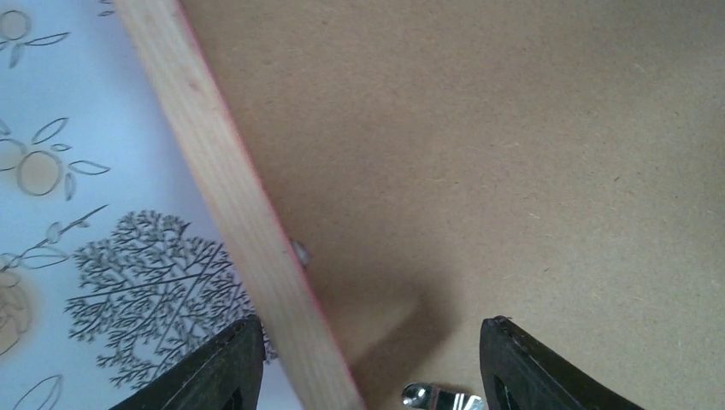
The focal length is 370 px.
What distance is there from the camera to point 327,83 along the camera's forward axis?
115 millimetres

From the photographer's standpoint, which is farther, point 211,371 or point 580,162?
point 580,162

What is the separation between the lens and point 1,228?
10.4cm

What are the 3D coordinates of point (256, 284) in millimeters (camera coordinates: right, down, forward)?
(-29, 22, 101)

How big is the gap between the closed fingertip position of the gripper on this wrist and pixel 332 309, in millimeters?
24

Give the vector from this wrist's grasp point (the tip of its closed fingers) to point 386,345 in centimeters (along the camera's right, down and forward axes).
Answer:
(0.5, 1.1, 2.3)

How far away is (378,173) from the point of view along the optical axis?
0.12 m

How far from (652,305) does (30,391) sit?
0.657 feet

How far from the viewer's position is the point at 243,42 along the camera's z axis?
112 millimetres

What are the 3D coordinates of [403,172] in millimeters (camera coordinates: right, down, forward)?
(13, -10, 118)

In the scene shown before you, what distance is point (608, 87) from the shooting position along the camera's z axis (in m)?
0.13

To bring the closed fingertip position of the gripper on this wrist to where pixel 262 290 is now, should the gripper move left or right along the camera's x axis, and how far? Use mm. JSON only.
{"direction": "left", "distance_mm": 30}

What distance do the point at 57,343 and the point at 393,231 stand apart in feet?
0.34

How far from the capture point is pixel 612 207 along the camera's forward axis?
12.8 cm

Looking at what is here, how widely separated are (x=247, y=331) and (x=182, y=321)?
3.9 cm

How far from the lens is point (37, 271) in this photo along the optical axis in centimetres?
10.5

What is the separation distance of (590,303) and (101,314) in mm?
157

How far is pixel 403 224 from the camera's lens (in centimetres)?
11.8

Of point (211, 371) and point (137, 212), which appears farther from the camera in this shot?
point (137, 212)

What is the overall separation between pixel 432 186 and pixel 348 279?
0.04 m

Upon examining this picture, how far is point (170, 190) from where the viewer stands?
10.9cm

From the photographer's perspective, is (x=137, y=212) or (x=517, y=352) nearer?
(x=517, y=352)

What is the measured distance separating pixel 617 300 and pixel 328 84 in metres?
0.12

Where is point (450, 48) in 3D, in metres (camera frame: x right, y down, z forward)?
(0.028, -0.051, 0.120)

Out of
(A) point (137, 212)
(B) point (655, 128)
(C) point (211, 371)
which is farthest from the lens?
(B) point (655, 128)

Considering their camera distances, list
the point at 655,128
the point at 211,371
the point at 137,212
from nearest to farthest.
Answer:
the point at 211,371 → the point at 137,212 → the point at 655,128

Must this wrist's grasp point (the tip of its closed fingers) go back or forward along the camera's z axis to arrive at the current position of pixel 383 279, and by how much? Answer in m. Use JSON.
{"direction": "forward", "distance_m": 0.022}
